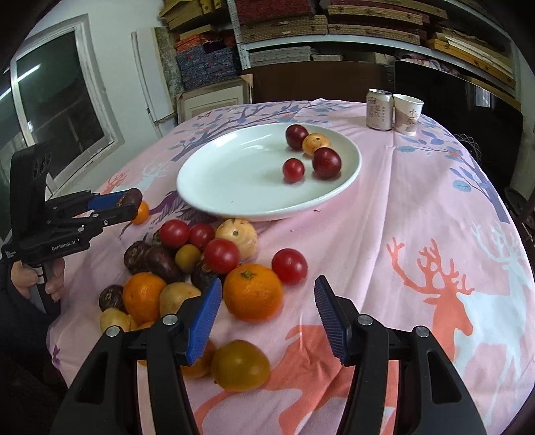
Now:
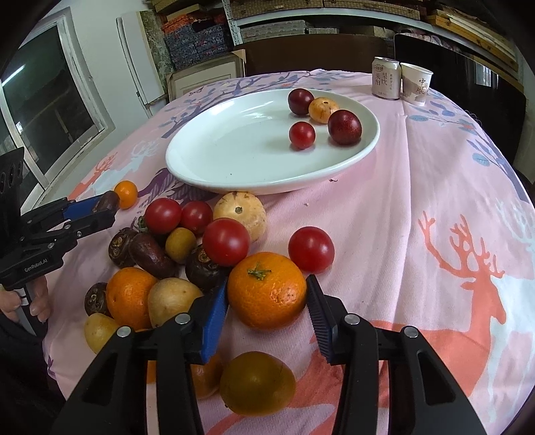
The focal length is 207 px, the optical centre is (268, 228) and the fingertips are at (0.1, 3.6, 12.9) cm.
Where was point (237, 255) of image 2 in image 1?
[230, 266]
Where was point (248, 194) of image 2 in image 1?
[243, 221]
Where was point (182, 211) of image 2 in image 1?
[190, 231]
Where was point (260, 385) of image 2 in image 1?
[244, 367]
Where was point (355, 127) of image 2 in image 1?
[335, 164]
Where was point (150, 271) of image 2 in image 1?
[162, 277]
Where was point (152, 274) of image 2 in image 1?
[163, 279]
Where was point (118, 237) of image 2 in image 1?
[133, 248]
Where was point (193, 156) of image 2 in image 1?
[200, 183]
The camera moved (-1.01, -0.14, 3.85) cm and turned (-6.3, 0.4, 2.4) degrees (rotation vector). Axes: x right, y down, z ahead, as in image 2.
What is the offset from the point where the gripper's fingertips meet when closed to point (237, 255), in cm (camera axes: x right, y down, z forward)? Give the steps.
Same point in image 1: (230, 266)
Lens distortion: too large to triangulate
Depth ~ 11.6 cm
Right of the camera = (x - centre x) * depth / focal length = (237 - 268) * 11.6 / 207 = -1.7 cm
Down from the camera = (y - centre y) * depth / focal length = (255 - 228) * 11.6 / 207 = 1.5 cm
From the fingertips = (right, down, depth) - fingertips = (-1.7, 1.5, 11.6) - (0.1, 3.6, 12.9) = (-1.8, -2.1, -1.3) cm
Between the fingers? no
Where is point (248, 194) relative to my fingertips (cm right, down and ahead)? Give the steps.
Same point in image 1: (243, 221)
Lens distortion: small
Without the rotation = (243, 221) rotated by (6.3, -0.4, -2.4) degrees = (241, 199)
Shift in x = 241 - 248 = -7 px, too small to triangulate
Depth ~ 15.1 cm
Right of the camera = (x - centre x) * depth / focal length = (248 - 268) * 15.1 / 207 = -1.5 cm
Down from the camera = (y - centre y) * depth / focal length = (194 - 228) * 15.1 / 207 = -2.5 cm
From the fingertips = (right, down, depth) - fingertips = (-1.5, -2.5, 15.1) - (0.1, 3.6, 12.9) = (-1.6, -6.1, 2.2) cm
Between the fingers? no
